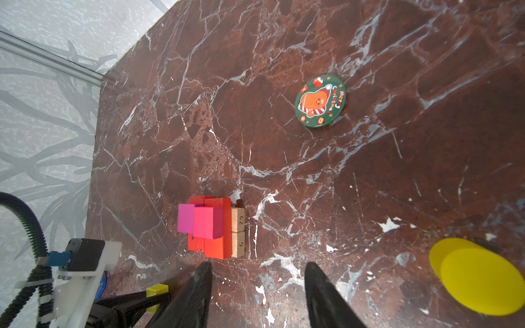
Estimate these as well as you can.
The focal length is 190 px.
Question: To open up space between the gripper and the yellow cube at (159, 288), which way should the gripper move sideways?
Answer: Right

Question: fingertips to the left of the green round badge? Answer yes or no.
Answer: Yes

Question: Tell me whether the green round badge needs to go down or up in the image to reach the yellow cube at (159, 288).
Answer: Down

